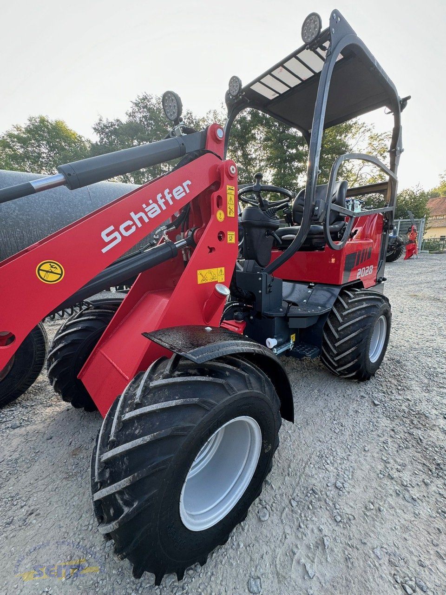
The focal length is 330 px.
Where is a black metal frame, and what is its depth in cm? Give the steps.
Location: (314, 140)
Opposite edges: (331, 247), (335, 10)
Apparent size = √((335 − 331)² + (247 − 10)²) = 237 px
Actual size ≈ 123.9 cm
Depth = focal length × actual size ÷ apparent size = 330 × 123.9 ÷ 237 = 172.5 cm
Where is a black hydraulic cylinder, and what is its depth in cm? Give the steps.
Location: (126, 270)
Opposite edges: (49, 313), (190, 237)
Apparent size = √((190 − 49)² + (313 − 237)²) = 160 px
Actual size ≈ 65.3 cm
Depth = focal length × actual size ÷ apparent size = 330 × 65.3 ÷ 160 = 134.7 cm
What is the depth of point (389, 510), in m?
1.30
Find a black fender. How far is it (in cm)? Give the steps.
Location: (223, 346)
Opposite edges: (142, 333), (290, 384)
Apparent size = √((290 − 142)² + (384 − 333)²) = 157 px
Actual size ≈ 56.7 cm
Depth = focal length × actual size ÷ apparent size = 330 × 56.7 ÷ 157 = 119.2 cm
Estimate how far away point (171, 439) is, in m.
0.96
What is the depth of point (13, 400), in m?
2.00
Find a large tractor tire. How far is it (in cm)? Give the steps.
Location: (182, 460)
Opposite edges: (128, 558), (239, 359)
Apparent size = √((239 − 128)² + (558 − 359)²) = 228 px
Actual size ≈ 70.5 cm
Depth = focal length × actual size ÷ apparent size = 330 × 70.5 ÷ 228 = 102.0 cm
